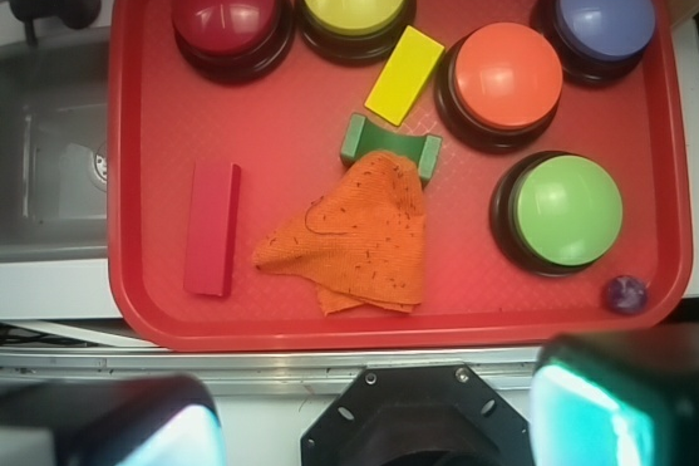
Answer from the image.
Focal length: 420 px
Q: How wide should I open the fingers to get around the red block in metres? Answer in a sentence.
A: The span of the red block from edge to edge is 0.031m.
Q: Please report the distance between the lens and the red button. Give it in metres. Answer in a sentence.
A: The z-distance from the camera to the red button is 0.260m.
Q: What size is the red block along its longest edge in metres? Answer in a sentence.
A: The length of the red block is about 0.090m.
